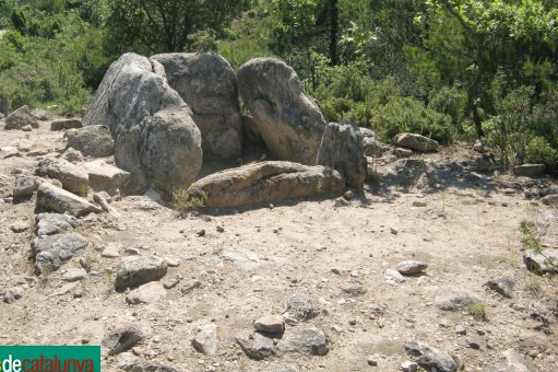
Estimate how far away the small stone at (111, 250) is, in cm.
521.1
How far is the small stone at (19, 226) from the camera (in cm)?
558.6
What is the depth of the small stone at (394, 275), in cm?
505.1
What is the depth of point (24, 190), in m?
6.133
